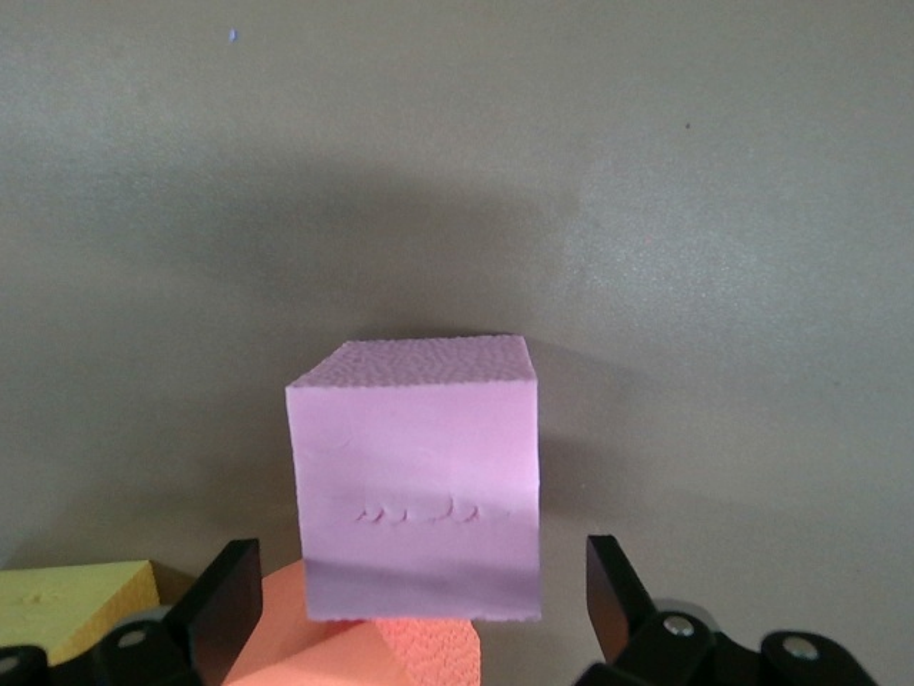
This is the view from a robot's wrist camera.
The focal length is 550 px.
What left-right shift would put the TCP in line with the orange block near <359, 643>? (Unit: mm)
Left: 16 millimetres
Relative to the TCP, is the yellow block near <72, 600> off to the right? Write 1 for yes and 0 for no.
0
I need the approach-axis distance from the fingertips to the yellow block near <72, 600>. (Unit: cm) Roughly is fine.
Approx. 2 centimetres
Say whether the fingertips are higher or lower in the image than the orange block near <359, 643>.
Higher
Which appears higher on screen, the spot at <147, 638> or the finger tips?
The finger tips
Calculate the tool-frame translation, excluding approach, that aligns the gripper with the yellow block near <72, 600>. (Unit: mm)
Left: 123 millimetres, down: 31 millimetres
